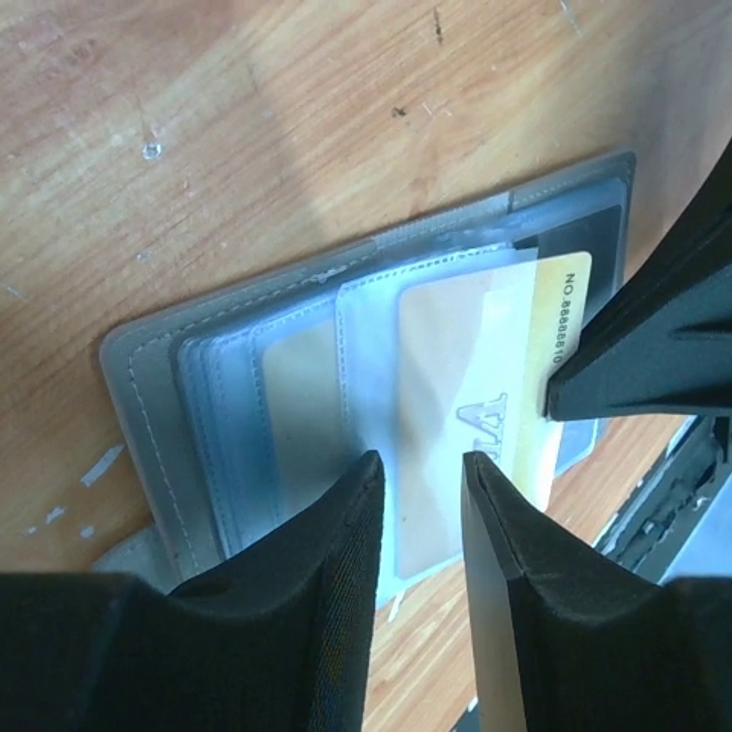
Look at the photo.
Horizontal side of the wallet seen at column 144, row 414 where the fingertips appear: right
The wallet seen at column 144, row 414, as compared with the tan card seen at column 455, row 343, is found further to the left in the image.
